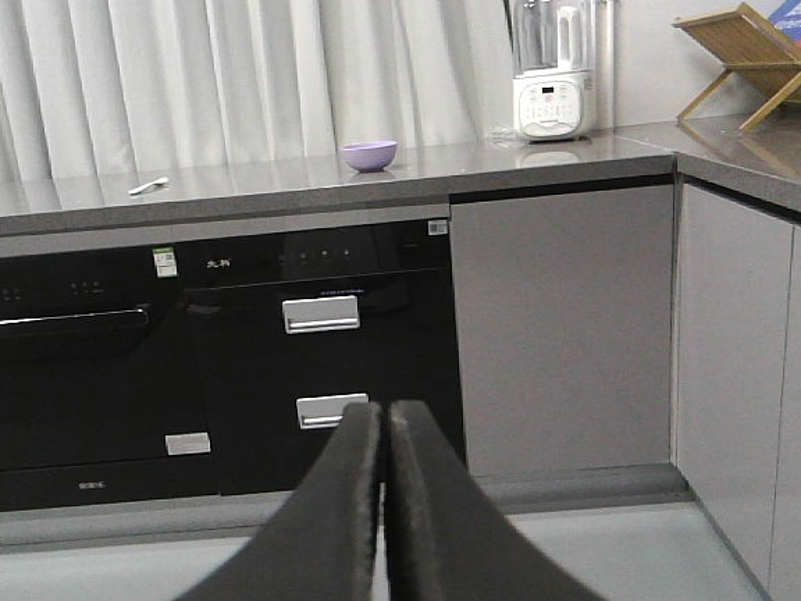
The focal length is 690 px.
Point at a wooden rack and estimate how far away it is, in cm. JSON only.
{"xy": [739, 36], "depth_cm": 160.9}
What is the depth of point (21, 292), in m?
1.497
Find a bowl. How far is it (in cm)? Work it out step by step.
Location: (367, 156)
Edges: (342, 156), (394, 156)
Span in pixels = 394 - 342 = 52 px
Actual span ≈ 11.4 cm
Distance = focal length · actual span / span in pixels = 690 · 11.4 / 52 = 151.3 cm
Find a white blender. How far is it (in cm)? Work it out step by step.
Location: (552, 86)
Edges: (514, 66), (593, 62)
Span in pixels = √((593 - 514)² + (66 - 62)²) = 79 px
Actual span ≈ 19.2 cm
Distance = focal length · actual span / span in pixels = 690 · 19.2 / 79 = 167.7 cm
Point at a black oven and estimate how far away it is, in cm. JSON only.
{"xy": [74, 399], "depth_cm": 156.8}
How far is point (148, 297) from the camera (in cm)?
149.9
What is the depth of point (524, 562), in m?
0.073
